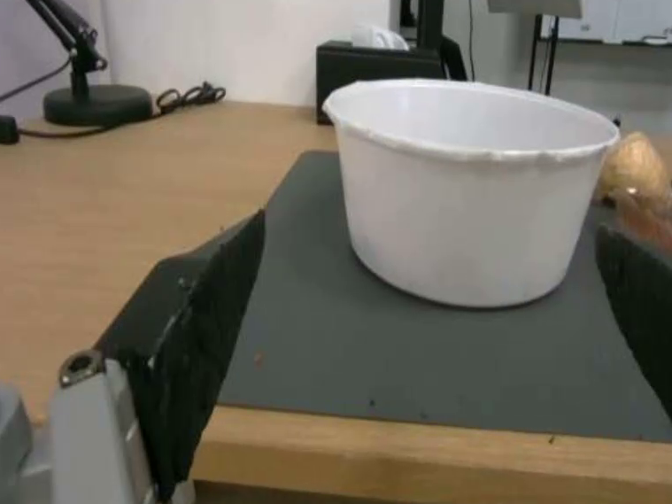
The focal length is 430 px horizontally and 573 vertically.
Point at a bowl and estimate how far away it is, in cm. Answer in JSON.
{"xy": [471, 185], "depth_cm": 25.8}
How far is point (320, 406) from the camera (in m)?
0.228
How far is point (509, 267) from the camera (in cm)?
28.7
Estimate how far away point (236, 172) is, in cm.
50.9
